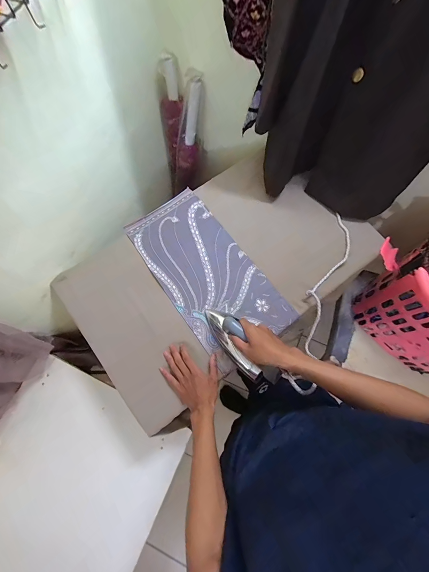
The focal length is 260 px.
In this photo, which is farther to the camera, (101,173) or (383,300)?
(383,300)

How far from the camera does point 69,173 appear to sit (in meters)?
0.653

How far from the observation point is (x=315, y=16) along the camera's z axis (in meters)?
0.435

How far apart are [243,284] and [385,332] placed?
0.557 m

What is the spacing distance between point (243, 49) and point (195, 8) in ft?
0.525

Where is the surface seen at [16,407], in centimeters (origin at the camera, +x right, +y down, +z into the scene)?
(-53.0, 32.7, 68.2)

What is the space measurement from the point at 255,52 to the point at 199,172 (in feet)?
1.360

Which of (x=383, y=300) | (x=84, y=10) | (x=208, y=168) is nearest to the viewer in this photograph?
(x=84, y=10)

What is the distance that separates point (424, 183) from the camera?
80.2 cm

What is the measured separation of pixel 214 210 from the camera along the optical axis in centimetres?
78.4

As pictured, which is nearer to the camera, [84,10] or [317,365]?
[317,365]

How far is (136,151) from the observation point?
79.5cm

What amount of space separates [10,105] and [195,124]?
532 mm

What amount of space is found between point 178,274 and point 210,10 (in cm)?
60.2

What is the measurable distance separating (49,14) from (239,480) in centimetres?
84.6

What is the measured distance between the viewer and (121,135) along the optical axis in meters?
0.736

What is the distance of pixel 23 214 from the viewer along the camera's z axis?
590 mm

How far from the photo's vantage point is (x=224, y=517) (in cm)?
37.0

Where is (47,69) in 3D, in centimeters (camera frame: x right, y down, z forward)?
(-31.0, -40.1, 49.4)

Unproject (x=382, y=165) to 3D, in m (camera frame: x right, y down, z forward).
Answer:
(0.377, -0.269, 0.600)

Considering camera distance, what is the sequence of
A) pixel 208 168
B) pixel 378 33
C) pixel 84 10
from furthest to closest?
pixel 208 168 > pixel 84 10 > pixel 378 33

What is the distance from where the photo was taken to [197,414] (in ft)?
1.728
